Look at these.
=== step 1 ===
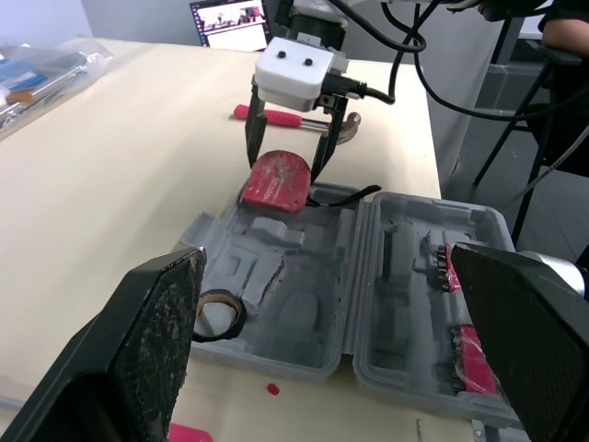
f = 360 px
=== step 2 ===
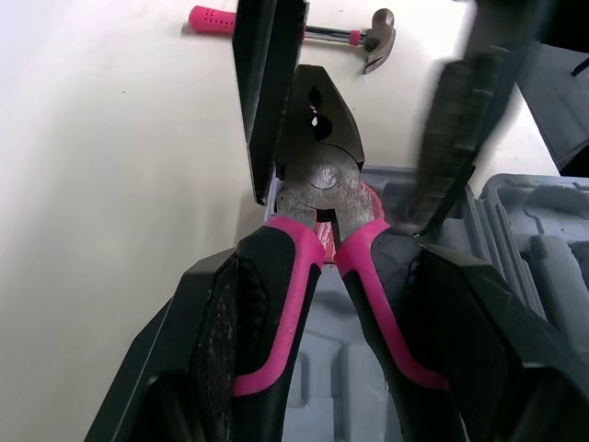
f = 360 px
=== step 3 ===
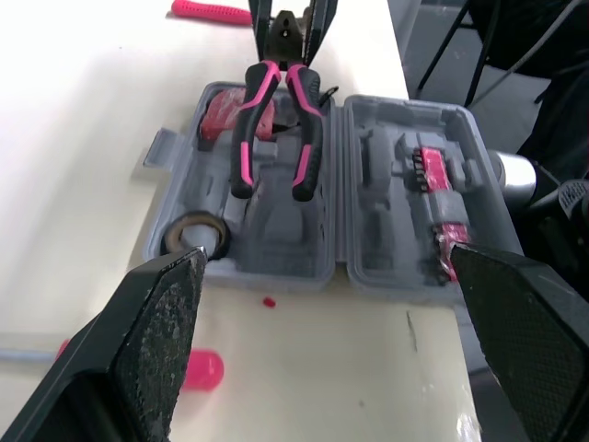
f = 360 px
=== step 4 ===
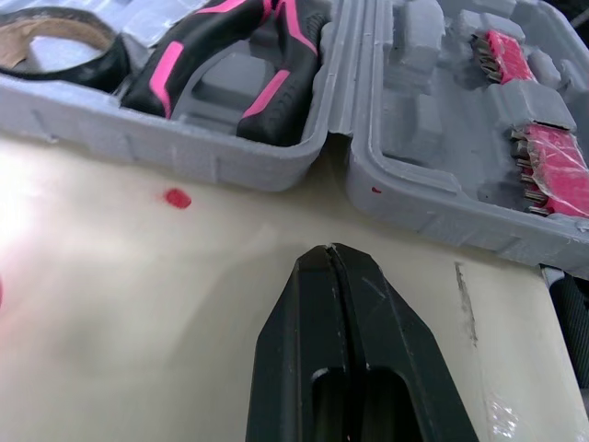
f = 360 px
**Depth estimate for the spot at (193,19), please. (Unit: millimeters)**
The camera is 132 millimetres from the spot at (193,19).

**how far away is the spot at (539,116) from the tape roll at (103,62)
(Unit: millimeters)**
Best guess: 153 millimetres.

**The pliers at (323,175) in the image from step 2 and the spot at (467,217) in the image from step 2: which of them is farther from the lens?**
The spot at (467,217) in the image from step 2, by depth.

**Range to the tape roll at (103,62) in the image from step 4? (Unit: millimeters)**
The tape roll at (103,62) in the image from step 4 sits about 111 millimetres away.

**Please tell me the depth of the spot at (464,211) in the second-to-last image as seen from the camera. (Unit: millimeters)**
The spot at (464,211) in the second-to-last image sits about 255 millimetres away.

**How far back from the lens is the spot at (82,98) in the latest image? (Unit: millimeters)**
It's roughly 95 millimetres from the lens.

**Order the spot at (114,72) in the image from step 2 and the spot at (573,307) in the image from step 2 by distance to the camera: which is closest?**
Going with the spot at (573,307) in the image from step 2.

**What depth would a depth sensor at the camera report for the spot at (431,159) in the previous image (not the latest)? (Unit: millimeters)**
It's about 287 millimetres away.

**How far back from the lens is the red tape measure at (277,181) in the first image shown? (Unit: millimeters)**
Close to 324 millimetres.

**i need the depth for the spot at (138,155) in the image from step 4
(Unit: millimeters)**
About 104 millimetres from the camera.

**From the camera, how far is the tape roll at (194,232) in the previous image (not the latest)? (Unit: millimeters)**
Approximately 239 millimetres.

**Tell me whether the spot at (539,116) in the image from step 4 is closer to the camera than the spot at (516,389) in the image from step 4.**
Nope.

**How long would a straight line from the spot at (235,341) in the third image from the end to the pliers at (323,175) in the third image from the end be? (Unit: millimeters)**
Approximately 52 millimetres.

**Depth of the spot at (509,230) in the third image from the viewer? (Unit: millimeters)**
I'd estimate 254 millimetres.

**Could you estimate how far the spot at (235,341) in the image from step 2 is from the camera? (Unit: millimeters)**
Roughly 72 millimetres from the viewpoint.

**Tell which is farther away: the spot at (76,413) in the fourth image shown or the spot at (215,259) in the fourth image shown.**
That would be the spot at (215,259) in the fourth image shown.

